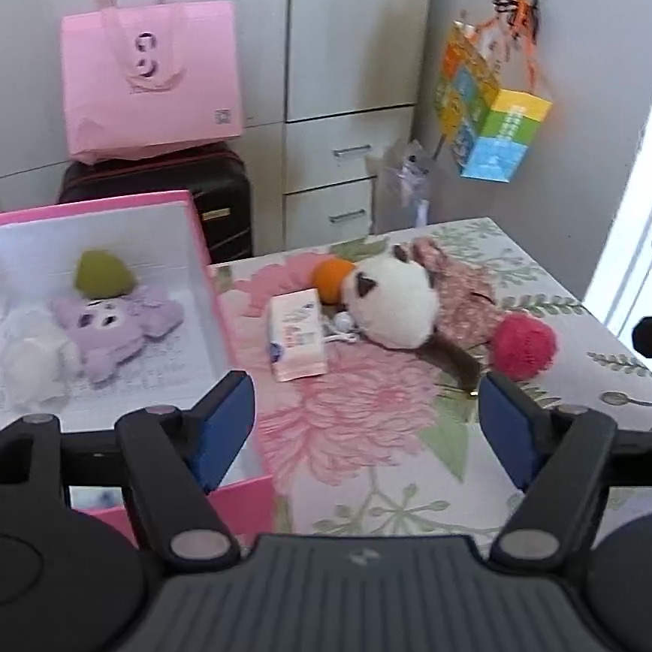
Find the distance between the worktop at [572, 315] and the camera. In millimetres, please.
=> 546 millimetres
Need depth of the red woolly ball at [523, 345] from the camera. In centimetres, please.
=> 45 centimetres
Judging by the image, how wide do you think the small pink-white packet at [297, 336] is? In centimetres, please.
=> 5 centimetres
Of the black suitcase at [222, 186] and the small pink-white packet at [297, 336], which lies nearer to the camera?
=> The small pink-white packet
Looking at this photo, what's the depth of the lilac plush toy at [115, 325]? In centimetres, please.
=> 41 centimetres
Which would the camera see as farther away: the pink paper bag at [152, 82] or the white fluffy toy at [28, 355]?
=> The pink paper bag
